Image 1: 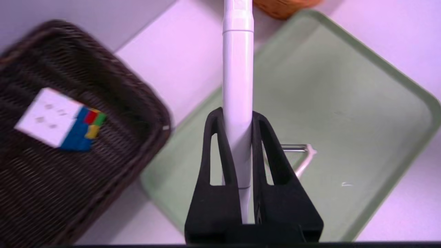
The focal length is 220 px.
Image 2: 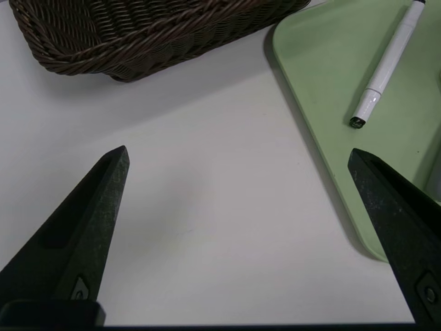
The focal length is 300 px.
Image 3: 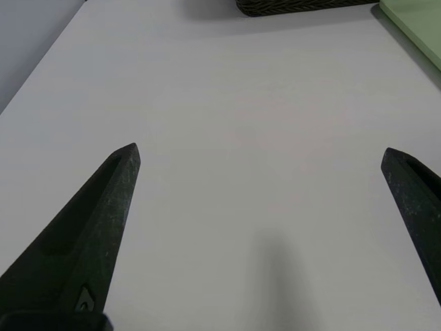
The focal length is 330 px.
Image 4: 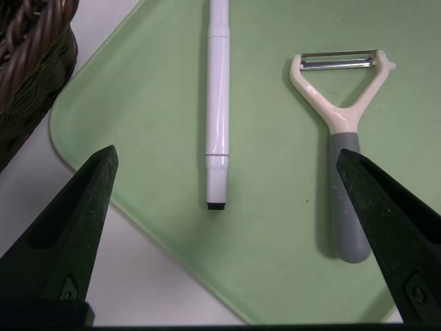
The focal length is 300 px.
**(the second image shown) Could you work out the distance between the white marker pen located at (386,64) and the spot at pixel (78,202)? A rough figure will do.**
12 in

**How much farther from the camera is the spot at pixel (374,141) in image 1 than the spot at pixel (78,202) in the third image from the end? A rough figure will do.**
9 in

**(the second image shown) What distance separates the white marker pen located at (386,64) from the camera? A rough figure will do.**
12 in

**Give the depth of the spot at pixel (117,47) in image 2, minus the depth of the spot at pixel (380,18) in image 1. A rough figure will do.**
-6 in

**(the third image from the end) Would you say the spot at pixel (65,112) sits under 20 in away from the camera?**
yes

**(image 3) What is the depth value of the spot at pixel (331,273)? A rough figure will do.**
7 in

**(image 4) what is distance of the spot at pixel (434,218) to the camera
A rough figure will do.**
3 in

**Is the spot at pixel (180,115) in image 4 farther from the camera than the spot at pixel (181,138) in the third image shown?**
no

